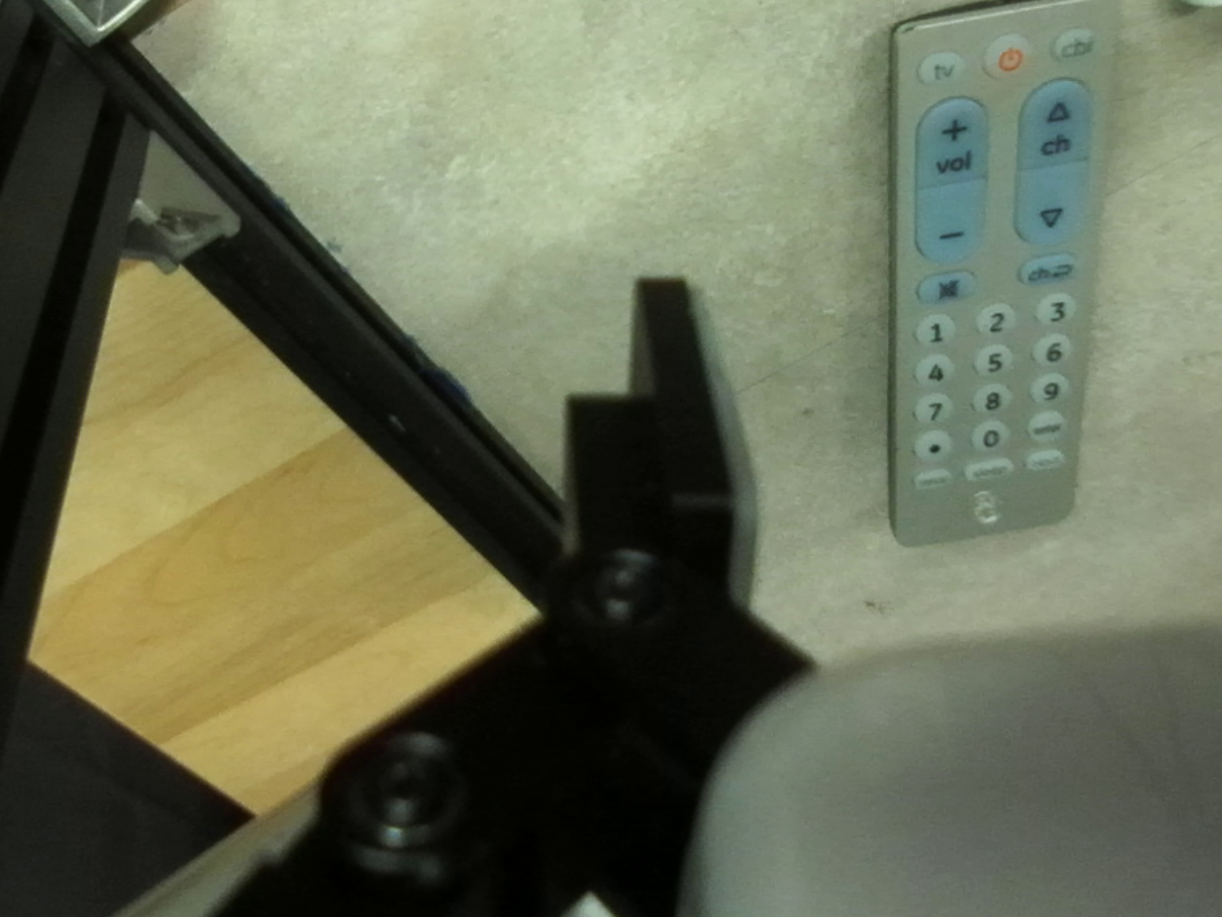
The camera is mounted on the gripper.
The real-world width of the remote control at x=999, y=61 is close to 48 mm.
